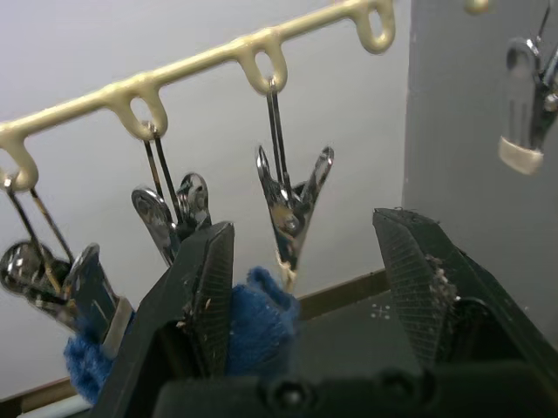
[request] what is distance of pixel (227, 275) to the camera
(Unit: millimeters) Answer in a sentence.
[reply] Measured from the camera, pixel (227, 275) is 92 mm away.
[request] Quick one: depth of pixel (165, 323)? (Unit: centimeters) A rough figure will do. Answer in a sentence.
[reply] The depth of pixel (165, 323) is 6 cm.
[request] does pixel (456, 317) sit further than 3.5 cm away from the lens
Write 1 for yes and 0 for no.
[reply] 1
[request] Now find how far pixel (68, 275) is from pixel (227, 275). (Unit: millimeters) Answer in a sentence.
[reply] The distance of pixel (227, 275) from pixel (68, 275) is about 101 mm.
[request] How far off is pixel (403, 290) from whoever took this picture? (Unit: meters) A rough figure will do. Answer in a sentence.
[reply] Seen from the camera, pixel (403, 290) lies at a depth of 0.08 m.
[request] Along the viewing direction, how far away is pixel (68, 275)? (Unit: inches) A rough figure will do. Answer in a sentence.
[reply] Along the camera's viewing axis, pixel (68, 275) is 6 in out.
